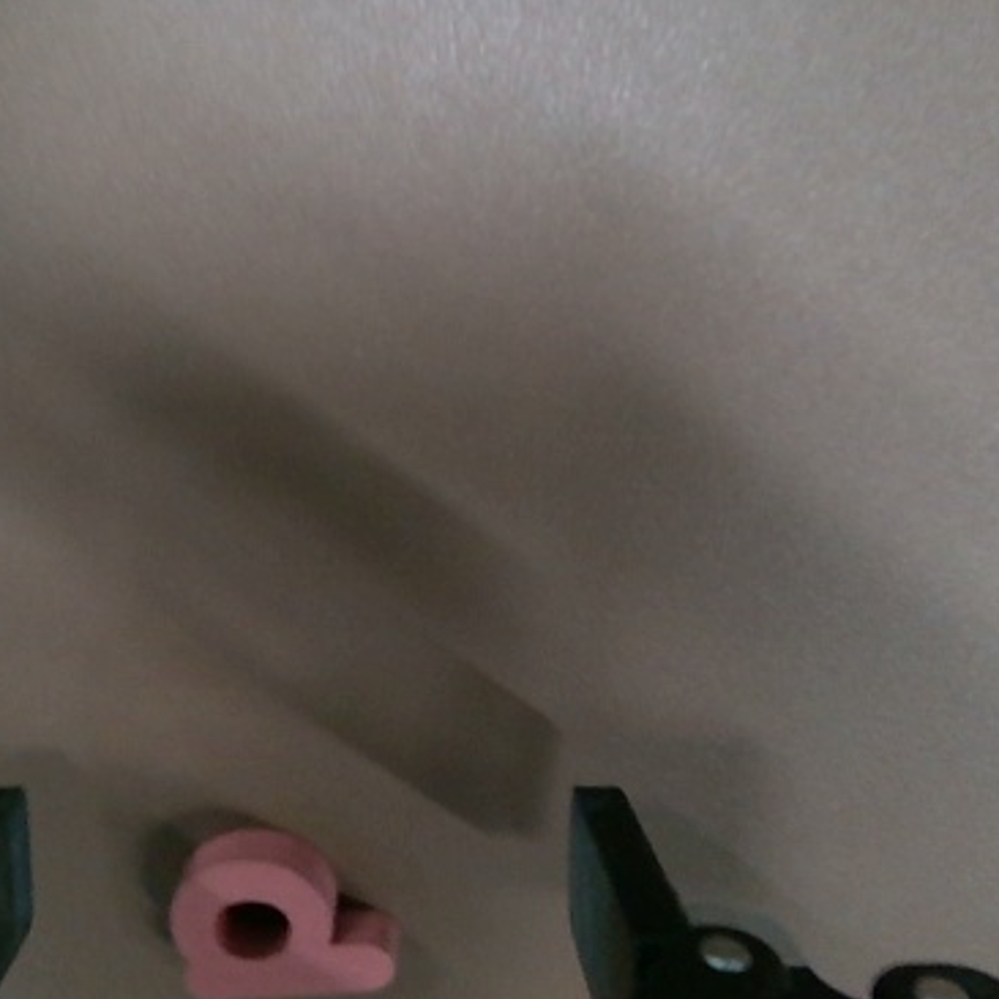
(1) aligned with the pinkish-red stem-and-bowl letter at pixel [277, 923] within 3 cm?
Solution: yes
